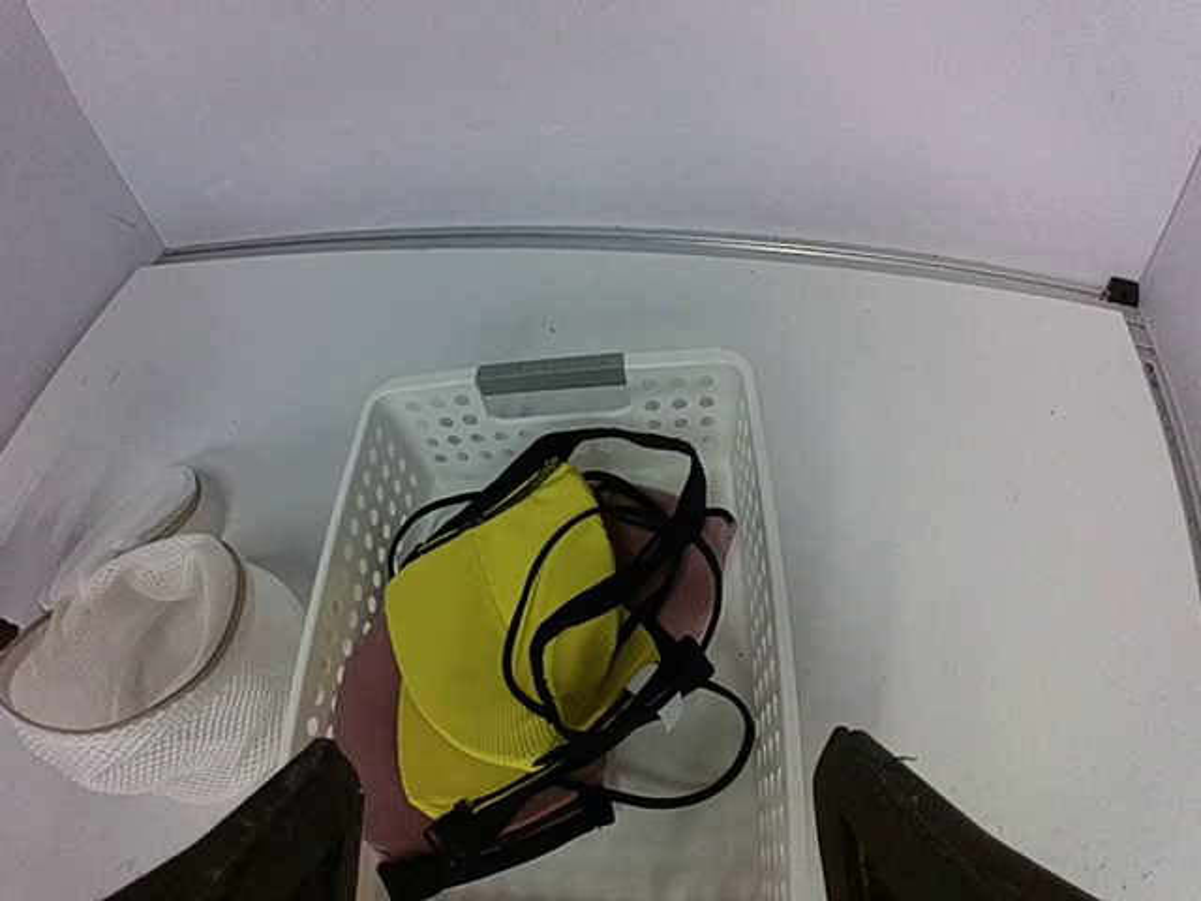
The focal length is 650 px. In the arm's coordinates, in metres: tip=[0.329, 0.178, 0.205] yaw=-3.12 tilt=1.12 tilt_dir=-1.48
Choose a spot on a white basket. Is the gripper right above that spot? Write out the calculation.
White basket: at (436, 436)
Spot straight below the gripper: (664, 839)
Gap right in the picture ≈ -0.116 m
Gap up in the picture ≈ 0.219 m
Picture right, in the arm's axes = (cos(yaw), sin(yaw)) = (cos(-3.12), sin(-3.12)) = (-1.000, -0.022)
Picture up, in the arm's axes = (-sin(yaw), cos(yaw)) = (0.022, -1.000)
Move = gap right · picture right + gap up · picture up = -0.116 · (-1.000, -0.022) + 0.219 · (0.022, -1.000) = (0.121, -0.216) m
Target = tip + move = (0.329, 0.178) + (0.121, -0.216) = (0.450, -0.038) m
Distance to move = √(0.121² + (-0.216)²) = 0.248 m
Lined up (within 0.02 m)? 0.248 ≥ 0.02, so no
